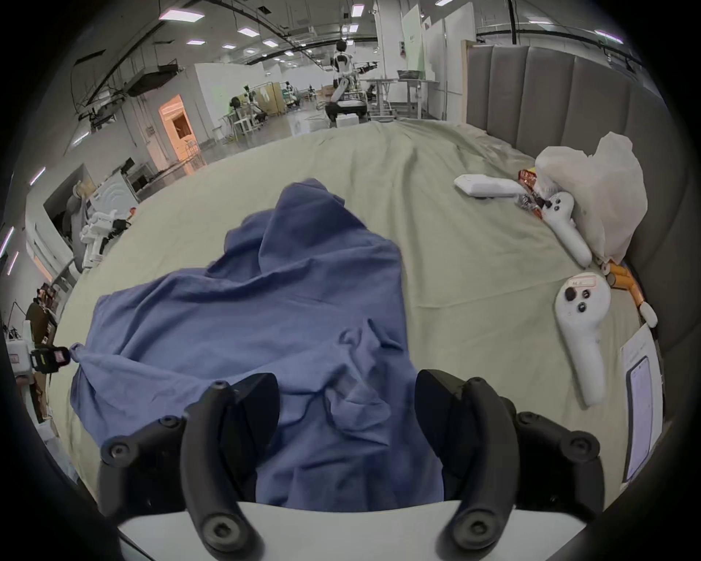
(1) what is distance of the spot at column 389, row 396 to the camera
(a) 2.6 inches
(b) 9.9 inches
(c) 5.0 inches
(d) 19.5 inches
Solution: c
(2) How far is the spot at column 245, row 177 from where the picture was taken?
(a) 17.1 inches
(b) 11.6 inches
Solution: a
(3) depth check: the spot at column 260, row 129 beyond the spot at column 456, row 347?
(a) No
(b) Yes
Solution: b
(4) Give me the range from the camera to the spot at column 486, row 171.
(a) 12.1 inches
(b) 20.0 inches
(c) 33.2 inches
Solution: a
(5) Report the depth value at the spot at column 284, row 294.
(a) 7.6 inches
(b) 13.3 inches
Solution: a
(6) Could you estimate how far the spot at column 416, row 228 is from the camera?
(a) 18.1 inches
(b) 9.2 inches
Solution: b
